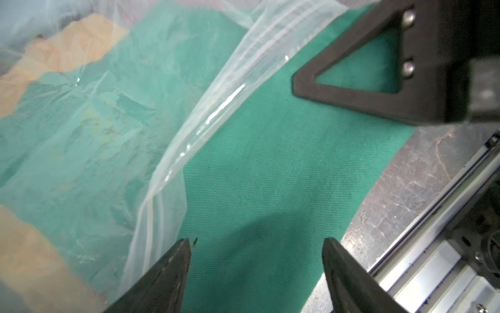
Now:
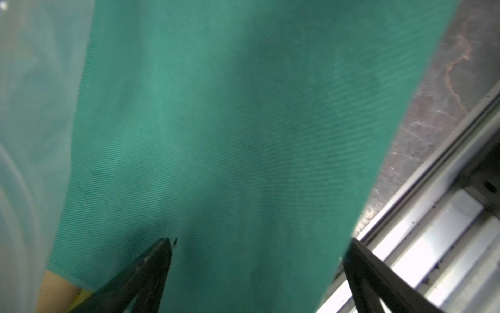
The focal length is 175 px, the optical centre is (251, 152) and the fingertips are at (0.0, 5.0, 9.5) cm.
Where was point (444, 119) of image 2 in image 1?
[434, 182]
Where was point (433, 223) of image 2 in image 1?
[424, 266]
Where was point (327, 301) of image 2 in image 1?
out of view
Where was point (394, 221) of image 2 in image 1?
[395, 261]
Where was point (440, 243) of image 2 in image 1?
[429, 283]
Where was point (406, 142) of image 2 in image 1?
[406, 197]
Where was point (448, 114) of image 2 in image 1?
[436, 179]
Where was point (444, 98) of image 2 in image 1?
[434, 165]
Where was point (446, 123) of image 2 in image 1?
[435, 185]
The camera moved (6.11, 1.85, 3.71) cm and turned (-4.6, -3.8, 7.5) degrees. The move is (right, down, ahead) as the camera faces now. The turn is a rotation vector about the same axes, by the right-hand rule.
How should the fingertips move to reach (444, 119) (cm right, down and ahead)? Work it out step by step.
Match in image 1: (434, 182)
Lens distortion: small, but non-square pixels can throw off triangulation
Estimated depth ≈ 18.5 cm
Right of the camera ≈ 20.4 cm
Down from the camera ≈ -3.2 cm
From the fingertips = (right, down, depth) - fingertips = (20.4, -3.2, 18.5) - (0.0, 5.0, 9.5) = (20.4, -8.2, 9.0) cm
Would the fingertips close on that exact spot? no
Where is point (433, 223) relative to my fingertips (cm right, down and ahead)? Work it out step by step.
Match in image 1: (424, 266)
Lens distortion: small
Without the rotation = (424, 266) rotated by (4.6, 3.8, -7.5) degrees = (453, 230)
Disparity in x = 453 - 433 = 20 px
Pixels from centre = 453 - 251 = 202 px
Depth = (focal length * move right - pixels from centre * move ahead) / disparity = (175 * 6.11 - 202 * 3.71) / 20 = (1069.25 - 749.42) / 20 = 319.83 / 20 = 16.0 cm
Right of the camera ≈ 16.6 cm
Down from the camera ≈ 6.2 cm
From the fingertips = (right, down, depth) - fingertips = (16.6, 6.2, 16.0) - (0.0, 5.0, 9.5) = (16.6, 1.2, 6.5) cm
Would the fingertips close on that exact spot? no
